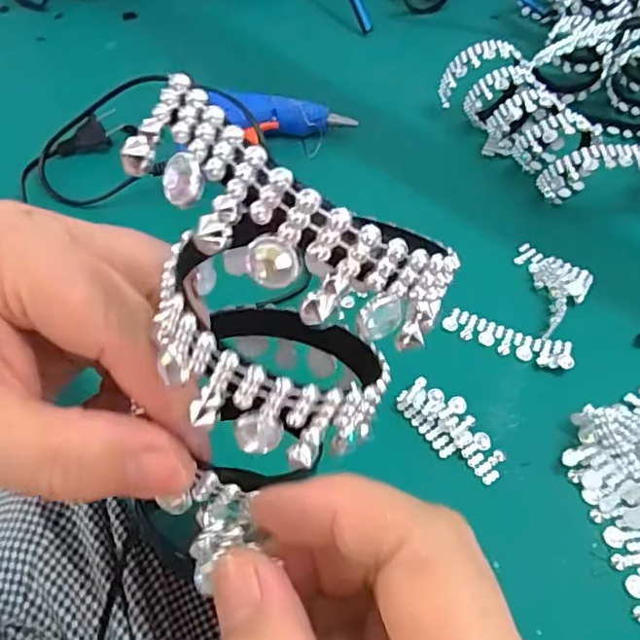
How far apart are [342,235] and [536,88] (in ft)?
1.31

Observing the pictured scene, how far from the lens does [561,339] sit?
357mm

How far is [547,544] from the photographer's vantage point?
0.30 meters

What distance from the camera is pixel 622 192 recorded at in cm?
44.7

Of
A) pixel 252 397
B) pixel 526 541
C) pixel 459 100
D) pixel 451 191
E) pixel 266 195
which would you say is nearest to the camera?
pixel 266 195

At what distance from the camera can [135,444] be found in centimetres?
13.0

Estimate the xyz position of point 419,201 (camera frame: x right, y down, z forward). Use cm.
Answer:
(7.1, -8.5, 42.0)

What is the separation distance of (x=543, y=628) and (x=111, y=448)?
0.779 feet

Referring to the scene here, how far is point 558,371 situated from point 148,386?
28.2 cm

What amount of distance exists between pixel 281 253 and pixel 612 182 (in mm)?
429

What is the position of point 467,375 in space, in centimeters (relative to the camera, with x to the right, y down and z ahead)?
(8.9, 3.4, 35.2)

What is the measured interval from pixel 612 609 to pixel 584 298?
18.6cm

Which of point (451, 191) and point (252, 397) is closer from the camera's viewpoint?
point (252, 397)

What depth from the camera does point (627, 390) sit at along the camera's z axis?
346mm

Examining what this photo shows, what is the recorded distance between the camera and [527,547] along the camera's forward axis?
295 mm

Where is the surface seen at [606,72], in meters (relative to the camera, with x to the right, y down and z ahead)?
(0.237, -0.205, 0.484)

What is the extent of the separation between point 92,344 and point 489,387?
0.27 metres

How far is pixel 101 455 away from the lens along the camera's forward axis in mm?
129

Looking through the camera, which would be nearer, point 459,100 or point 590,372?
point 590,372

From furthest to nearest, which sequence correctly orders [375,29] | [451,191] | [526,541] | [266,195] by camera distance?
[375,29]
[451,191]
[526,541]
[266,195]

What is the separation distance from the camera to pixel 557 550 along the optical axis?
0.29m

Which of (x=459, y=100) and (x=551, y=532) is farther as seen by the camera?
(x=459, y=100)

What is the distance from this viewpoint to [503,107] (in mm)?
437
